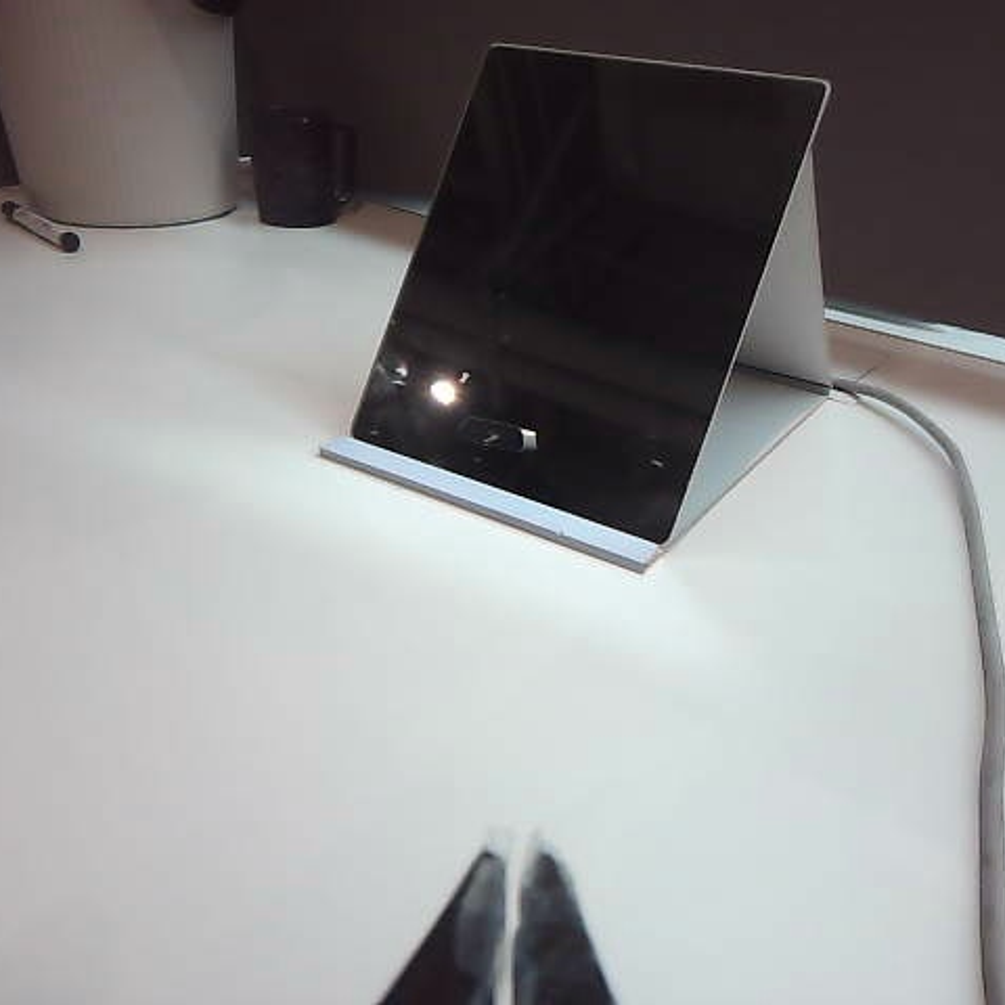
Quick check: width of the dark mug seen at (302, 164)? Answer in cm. Approximately 8.9 centimeters
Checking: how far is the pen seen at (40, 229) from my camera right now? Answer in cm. Approximately 79.7 centimeters
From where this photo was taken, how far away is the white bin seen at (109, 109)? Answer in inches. Approximately 31.2 inches
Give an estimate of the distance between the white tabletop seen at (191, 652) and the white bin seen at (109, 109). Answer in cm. Approximately 63.0 centimeters
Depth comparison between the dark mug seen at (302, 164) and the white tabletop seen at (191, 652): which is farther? The dark mug
